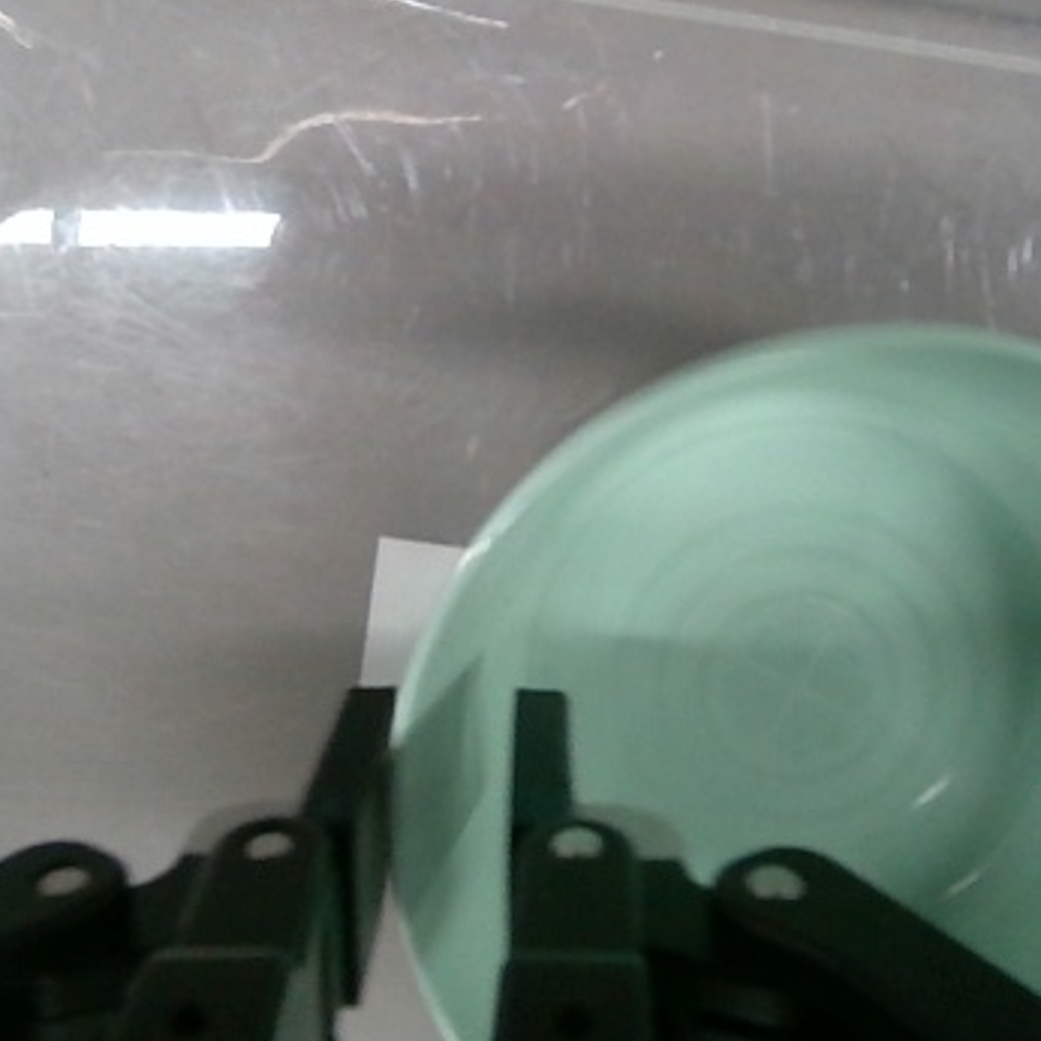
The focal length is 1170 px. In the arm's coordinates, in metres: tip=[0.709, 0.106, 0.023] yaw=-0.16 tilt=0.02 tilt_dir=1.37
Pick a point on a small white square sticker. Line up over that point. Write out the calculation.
Small white square sticker: pixel (407, 588)
Where the gripper would land: (450, 805)
Gap right in the image: about -0.007 m
Gap up in the image: about 0.025 m
Image right, in the arm's axes = (cos(yaw), sin(yaw)) = (cos(-0.16), sin(-0.16)) = (0.987, -0.159)
Image up, in the arm's axes = (-sin(yaw), cos(yaw)) = (0.159, 0.987)
Move = gap right * image right + gap up * image up = -0.007 * (0.987, -0.159) + 0.025 * (0.159, 0.987) = (-0.003, 0.026) m
New position = tip + move = (0.709, 0.106) + (-0.003, 0.026) = (0.706, 0.132) m
Length of the move = sqrt((-0.003)^2 + 0.026^2) = 0.026 m
Already lined up (within 0.02 m)? 0.026 >= 0.02, so no
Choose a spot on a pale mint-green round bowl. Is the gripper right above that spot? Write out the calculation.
Pale mint-green round bowl: pixel (907, 684)
Where the gripper would land: (450, 805)
Gap right in the image: about 0.072 m
Gap up in the image: about 0.008 m
Image right, in the arm's axes = (cos(yaw), sin(yaw)) = (cos(-0.16), sin(-0.16)) = (0.987, -0.159)
Image up, in the arm's axes = (-sin(yaw), cos(yaw)) = (0.159, 0.987)
Move = gap right * image right + gap up * image up = 0.072 * (0.987, -0.159) + 0.008 * (0.159, 0.987) = (0.072, -0.004) m
New position = tip + move = (0.709, 0.106) + (0.072, -0.004) = (0.781, 0.102) m
Length of the move = sqrt(0.072^2 + (-0.004)^2) = 0.072 m
Lined up (within 0.02 m)? 0.072 >= 0.02, so no
